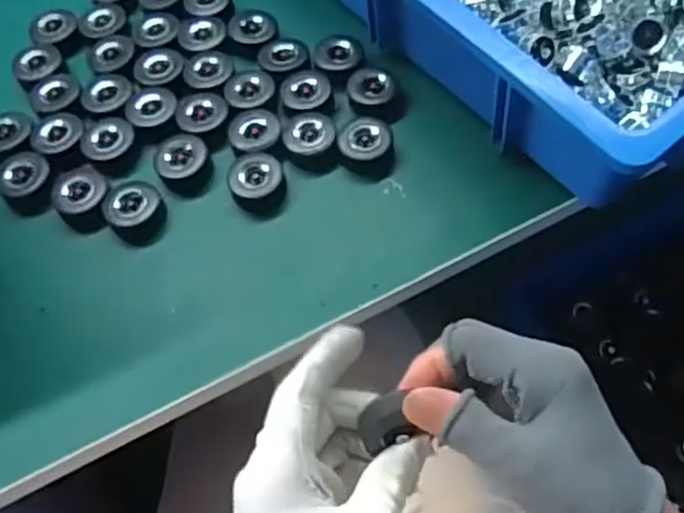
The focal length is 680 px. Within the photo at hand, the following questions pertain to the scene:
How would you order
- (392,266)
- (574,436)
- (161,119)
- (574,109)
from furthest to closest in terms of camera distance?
1. (161,119)
2. (392,266)
3. (574,109)
4. (574,436)

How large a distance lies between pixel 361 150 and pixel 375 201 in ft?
0.119

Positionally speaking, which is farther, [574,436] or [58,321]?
[58,321]

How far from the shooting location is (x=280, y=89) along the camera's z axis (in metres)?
0.491

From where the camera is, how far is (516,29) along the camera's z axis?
0.400 meters

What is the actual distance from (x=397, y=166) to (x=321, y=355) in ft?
0.577

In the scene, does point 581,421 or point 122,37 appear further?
point 122,37

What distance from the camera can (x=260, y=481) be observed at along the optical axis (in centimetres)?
31.1

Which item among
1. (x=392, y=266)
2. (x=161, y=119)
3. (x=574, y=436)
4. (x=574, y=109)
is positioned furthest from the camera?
(x=161, y=119)

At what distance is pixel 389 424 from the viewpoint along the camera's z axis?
1.097 ft

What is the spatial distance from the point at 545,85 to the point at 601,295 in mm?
346

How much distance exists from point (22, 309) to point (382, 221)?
237 millimetres

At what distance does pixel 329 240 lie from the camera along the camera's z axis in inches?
17.68

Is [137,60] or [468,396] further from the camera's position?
[137,60]

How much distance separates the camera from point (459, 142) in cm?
46.8

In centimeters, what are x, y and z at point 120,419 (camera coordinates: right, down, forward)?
(-12.9, 9.5, 40.4)

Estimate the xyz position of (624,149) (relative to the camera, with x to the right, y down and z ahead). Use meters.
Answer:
(0.148, -0.056, 0.351)

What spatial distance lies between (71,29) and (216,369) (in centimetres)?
30.5

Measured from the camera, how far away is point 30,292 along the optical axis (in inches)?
17.61

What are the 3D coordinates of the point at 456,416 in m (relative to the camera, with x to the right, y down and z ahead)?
(0.053, 0.074, 0.315)

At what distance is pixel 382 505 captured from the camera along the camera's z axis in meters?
0.317

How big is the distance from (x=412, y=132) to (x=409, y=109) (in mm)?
18

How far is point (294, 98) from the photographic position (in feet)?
1.592
